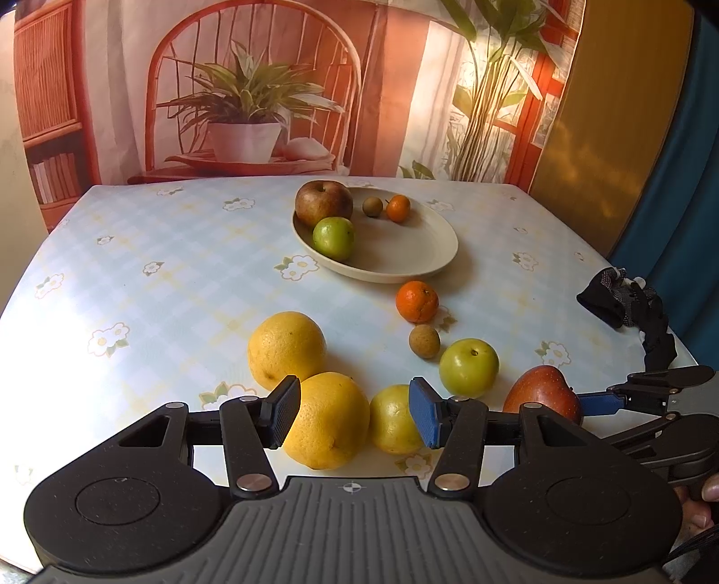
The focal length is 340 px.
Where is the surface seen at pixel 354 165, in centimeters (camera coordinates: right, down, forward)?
(0.5, -28.8, 66.5)

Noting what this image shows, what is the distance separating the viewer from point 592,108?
1.852 feet

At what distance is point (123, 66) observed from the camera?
0.383 meters

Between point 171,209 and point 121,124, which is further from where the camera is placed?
point 121,124

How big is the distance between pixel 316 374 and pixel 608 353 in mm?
338

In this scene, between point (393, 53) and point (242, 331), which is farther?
point (393, 53)

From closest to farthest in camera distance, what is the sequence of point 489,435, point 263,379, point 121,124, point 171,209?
point 489,435 → point 263,379 → point 171,209 → point 121,124

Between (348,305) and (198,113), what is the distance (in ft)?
1.601

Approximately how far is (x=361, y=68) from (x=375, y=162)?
0.212 m

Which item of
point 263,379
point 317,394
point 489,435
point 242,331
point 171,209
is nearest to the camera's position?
point 489,435

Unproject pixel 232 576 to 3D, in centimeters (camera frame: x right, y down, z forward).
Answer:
(-1.8, 4.1, 3.6)

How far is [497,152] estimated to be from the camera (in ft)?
2.278

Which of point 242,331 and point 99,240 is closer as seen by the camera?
point 242,331

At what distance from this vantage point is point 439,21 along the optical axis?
1.504ft

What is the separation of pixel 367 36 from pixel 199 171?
41.6cm

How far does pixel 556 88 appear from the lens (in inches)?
22.67

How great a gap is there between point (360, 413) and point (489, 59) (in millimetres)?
726

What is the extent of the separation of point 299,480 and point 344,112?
65.1cm

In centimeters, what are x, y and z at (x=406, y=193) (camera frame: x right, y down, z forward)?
(8.8, -17.8, 52.4)

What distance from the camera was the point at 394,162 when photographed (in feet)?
2.253

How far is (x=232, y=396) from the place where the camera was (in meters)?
0.232

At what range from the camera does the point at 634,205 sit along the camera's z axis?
641mm

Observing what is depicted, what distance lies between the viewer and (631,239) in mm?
663
